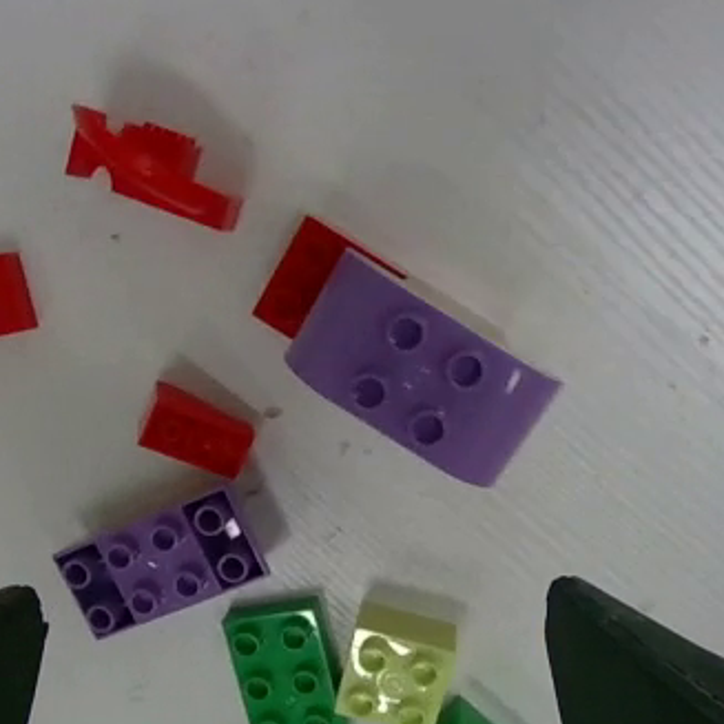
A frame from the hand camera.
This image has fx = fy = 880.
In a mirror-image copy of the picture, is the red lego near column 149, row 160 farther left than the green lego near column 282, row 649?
no
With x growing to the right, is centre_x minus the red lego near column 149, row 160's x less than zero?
no
